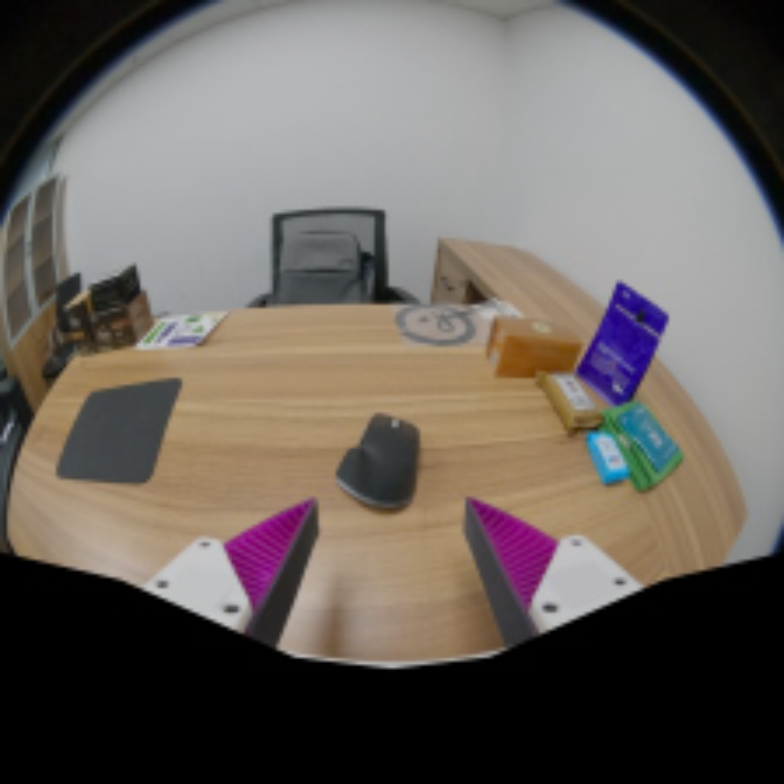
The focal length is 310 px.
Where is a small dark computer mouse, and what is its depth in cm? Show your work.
Location: (379, 470)
Endpoints: (356, 448), (416, 478)
Size in the image = √((416 - 356)² + (478 - 448)²) = 67 px
Actual size ≈ 6.6 cm
Distance = focal length · actual size / size in the image = 310 · 6.6 / 67 = 30.5 cm
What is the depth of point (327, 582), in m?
0.228
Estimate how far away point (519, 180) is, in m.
1.253
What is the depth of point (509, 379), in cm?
47.4
